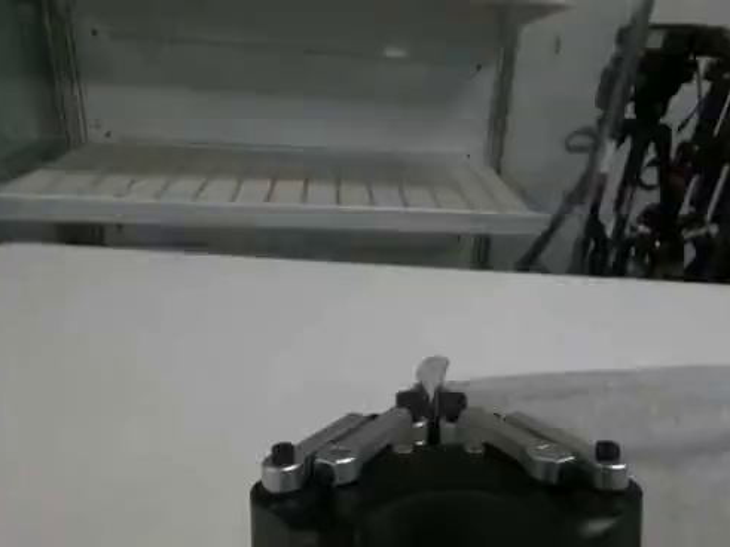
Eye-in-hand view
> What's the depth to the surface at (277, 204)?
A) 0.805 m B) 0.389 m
A
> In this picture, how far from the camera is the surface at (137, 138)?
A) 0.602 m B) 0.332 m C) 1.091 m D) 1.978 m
C
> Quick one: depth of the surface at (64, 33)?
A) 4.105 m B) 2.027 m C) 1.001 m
C
